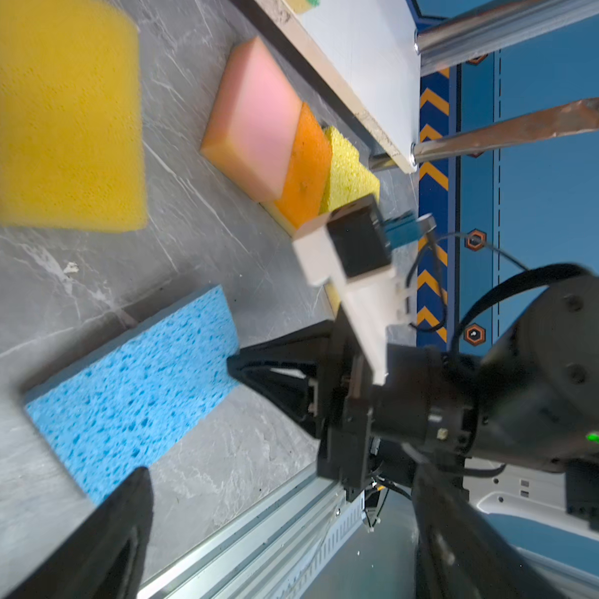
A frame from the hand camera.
Using the gripper's own axes, the move from the fingertips to the pink sponge located at (254,117) is 1.9 centimetres left, 8.5 centimetres up and 23.5 centimetres forward.
To center the yellow sponge located at (55,55) on the tool axis, the gripper moves 10.6 centimetres left and 11.1 centimetres up.
The left/right gap between the gripper fingers and the light blue floor sponge located at (122,404) measures 9.0 centimetres left.
